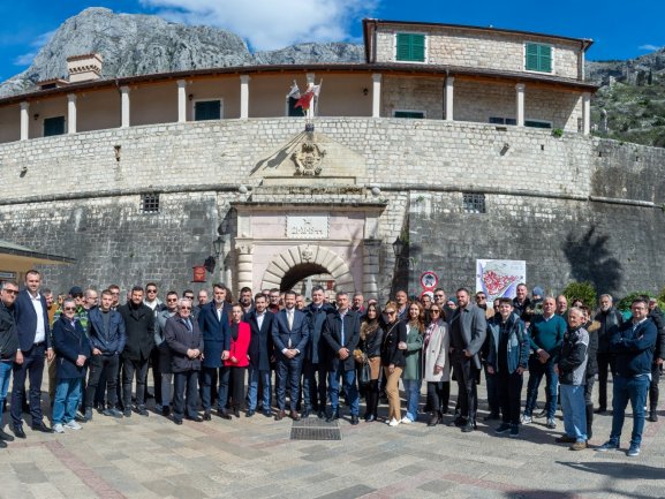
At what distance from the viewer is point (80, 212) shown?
21435 mm

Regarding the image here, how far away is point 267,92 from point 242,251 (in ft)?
27.0

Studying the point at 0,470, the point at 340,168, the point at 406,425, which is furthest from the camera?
the point at 340,168

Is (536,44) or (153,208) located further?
(536,44)

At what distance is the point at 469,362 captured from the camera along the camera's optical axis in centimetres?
795

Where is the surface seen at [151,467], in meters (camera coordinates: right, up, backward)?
(-1.81, -2.17, -5.62)

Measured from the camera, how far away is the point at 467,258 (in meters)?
19.8

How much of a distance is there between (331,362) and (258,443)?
1838 millimetres

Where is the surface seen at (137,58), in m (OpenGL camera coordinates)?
(-23.48, 23.06, -67.83)

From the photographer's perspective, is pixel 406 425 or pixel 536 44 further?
pixel 536 44

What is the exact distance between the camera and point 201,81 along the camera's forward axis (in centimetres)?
2255

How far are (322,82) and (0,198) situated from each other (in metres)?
13.8

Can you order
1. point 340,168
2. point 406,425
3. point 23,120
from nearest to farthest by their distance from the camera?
point 406,425 < point 340,168 < point 23,120

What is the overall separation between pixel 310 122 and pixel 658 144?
4112cm

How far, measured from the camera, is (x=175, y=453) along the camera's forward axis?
6185 mm

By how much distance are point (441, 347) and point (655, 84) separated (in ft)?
249

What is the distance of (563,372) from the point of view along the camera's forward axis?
6871 mm

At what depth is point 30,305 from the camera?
6722mm

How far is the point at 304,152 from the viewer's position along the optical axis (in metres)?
19.3

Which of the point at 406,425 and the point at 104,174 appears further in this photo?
the point at 104,174

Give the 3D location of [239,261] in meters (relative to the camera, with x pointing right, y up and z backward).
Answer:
(-2.91, -0.36, -17.64)

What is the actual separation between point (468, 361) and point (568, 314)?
155 centimetres

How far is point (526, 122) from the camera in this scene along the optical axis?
23.5 metres
